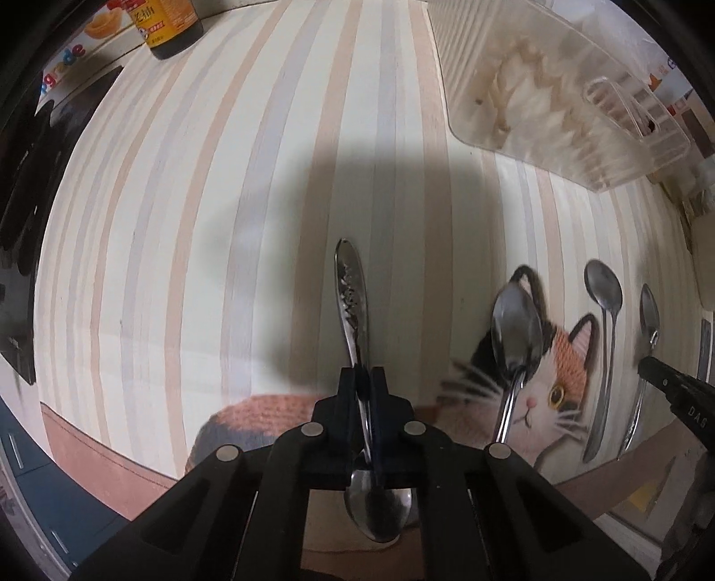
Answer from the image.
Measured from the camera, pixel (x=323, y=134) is 0.132 metres away.
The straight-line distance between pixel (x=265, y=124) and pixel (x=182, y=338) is 0.130 metres.
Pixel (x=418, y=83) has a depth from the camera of 0.140 metres.
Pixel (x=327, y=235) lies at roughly 0.127 metres from the camera.
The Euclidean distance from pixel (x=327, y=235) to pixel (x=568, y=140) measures 0.149 metres.
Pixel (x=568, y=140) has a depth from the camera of 0.100 metres.
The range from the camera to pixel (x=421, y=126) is 0.135 metres.
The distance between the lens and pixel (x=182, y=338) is 0.118 metres.
